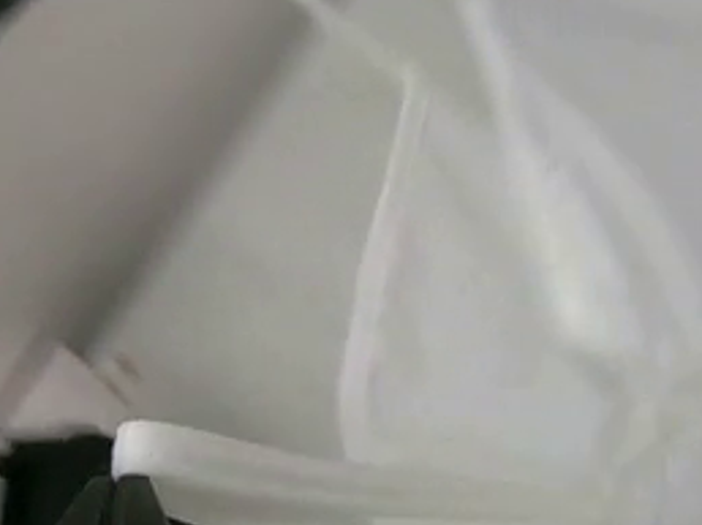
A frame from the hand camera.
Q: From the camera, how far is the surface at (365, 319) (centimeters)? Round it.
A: 60 cm.
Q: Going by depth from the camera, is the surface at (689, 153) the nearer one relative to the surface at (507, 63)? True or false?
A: True.
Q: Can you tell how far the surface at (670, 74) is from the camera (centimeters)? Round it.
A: 57 cm.
